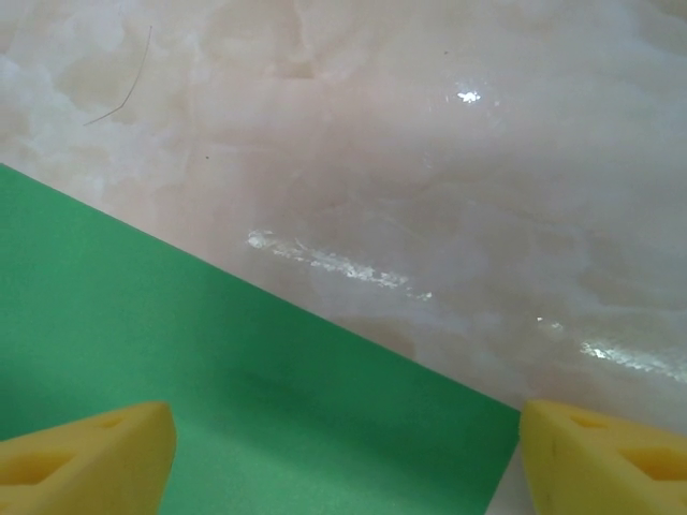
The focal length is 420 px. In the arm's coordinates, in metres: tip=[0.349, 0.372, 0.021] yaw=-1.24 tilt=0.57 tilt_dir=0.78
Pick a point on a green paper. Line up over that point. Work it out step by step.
Green paper: at (304, 418)
Going straight down, the gripper lands at: (358, 407)
Offset right in the picture ≈ -0.014 m
Offset up in the picture ≈ -0.004 m
Picture right, in the arm's axes = (cos(yaw), sin(yaw)) = (cos(-1.24), sin(-1.24)) = (0.325, -0.946)
Picture up, in the arm's axes = (-sin(yaw), cos(yaw)) = (0.946, 0.325)
Move = offset right * picture right + offset up * picture up = -0.014 * (0.325, -0.946) + (-0.004) * (0.946, 0.325) = (-0.008, 0.012) m
Target = tip + move = (0.349, 0.372) + (-0.008, 0.012) = (0.341, 0.384) m
Distance to move = sqrt((-0.008)^2 + 0.012^2) = 0.014 m
Lined up before moving (within 0.02 m)? 0.014 < 0.02, so yes
